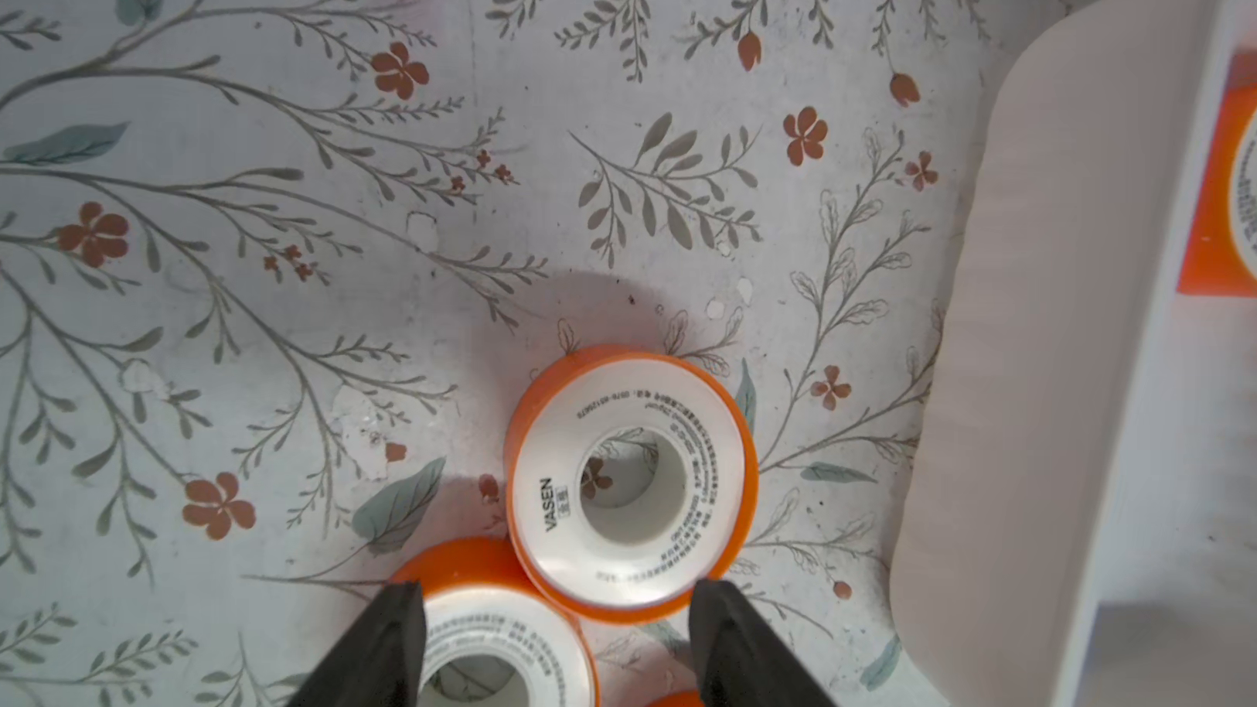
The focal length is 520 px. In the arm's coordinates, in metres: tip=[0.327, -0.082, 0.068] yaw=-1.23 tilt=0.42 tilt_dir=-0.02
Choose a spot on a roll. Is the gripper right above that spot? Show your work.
Roll: pixel (630, 453)
Spot straight below the gripper: (547, 507)
Error right in the image: about 0.029 m
Error up in the image: about 0.004 m
Image right, in the arm's axes = (cos(yaw), sin(yaw)) = (cos(-1.23), sin(-1.23)) = (0.334, -0.942)
Image up, in the arm's axes = (-sin(yaw), cos(yaw)) = (0.942, 0.334)
Move = error right * image right + error up * image up = 0.029 * (0.334, -0.942) + 0.004 * (0.942, 0.334) = (0.013, -0.026) m
Goal = tip + move = (0.327, -0.082) + (0.013, -0.026) = (0.340, -0.108) m
Length of the move = sqrt(0.013^2 + (-0.026)^2) = 0.029 m
Lined up (within 0.02 m)? 0.029 >= 0.02, so no
